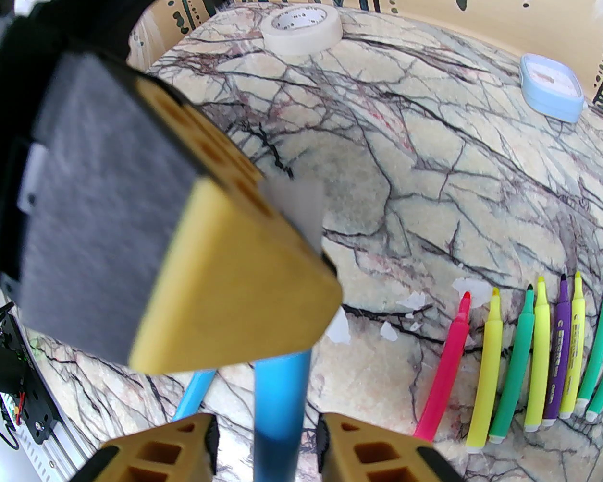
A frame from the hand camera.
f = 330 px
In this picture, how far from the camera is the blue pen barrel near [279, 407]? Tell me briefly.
About 84 millimeters from the camera.
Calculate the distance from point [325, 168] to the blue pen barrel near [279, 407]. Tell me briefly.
approx 240 millimeters
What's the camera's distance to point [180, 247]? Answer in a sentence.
It's about 43 millimeters away.
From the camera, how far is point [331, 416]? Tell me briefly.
Maybe 88 millimeters.
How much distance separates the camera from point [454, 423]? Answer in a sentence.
Its depth is about 181 millimeters.
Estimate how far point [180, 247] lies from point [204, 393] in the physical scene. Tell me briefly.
About 222 millimeters apart.
